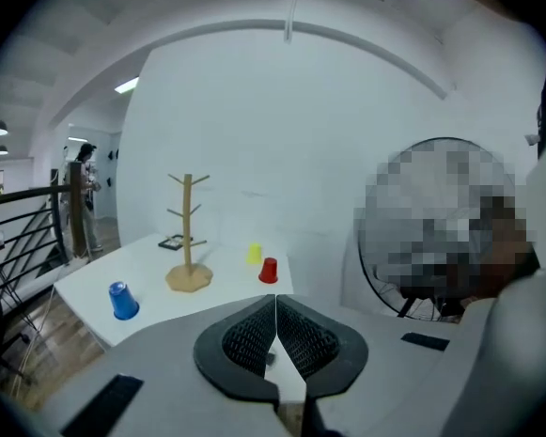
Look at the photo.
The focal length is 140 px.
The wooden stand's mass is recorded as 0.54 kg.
1. What is the true 3D distance from the yellow cup located at (255, 254) to the red cup located at (269, 268)?
roughly 14.0 centimeters
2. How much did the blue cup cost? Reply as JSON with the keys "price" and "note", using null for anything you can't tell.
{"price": null, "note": "I can't tell the price of the blue cup from the photo."}
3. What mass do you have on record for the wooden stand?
0.54 kg
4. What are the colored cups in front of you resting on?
They are resting on a white tabletop.
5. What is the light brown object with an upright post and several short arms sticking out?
It is a wooden stand with pegs, like a mug tree.
